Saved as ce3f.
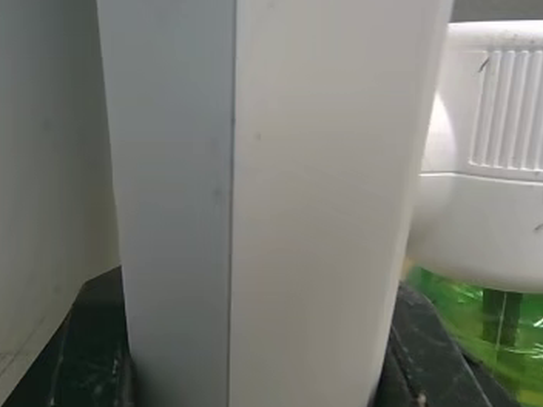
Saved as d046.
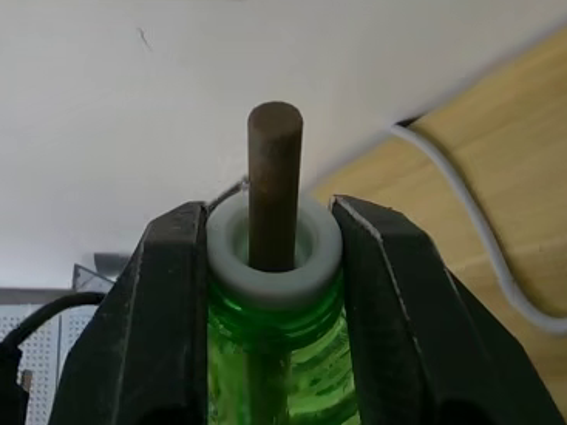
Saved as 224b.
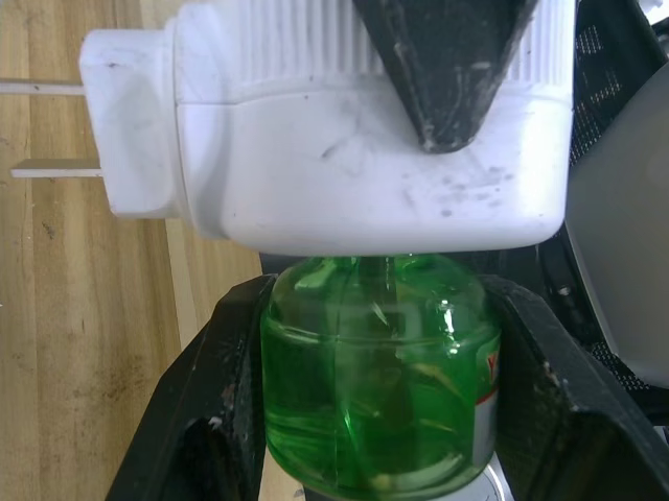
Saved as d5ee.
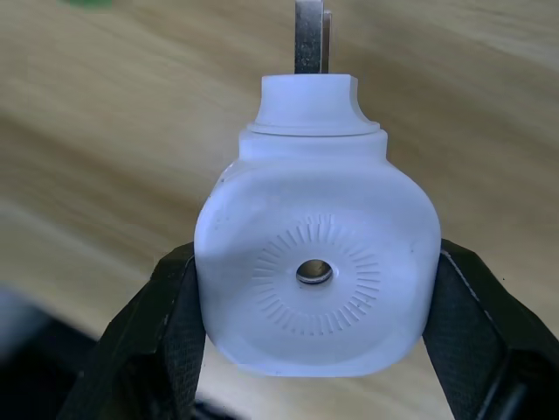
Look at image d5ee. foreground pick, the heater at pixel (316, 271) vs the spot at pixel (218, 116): heater at pixel (316, 271)
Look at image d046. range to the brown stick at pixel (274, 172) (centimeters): 8
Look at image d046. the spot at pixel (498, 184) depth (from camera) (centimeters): 34
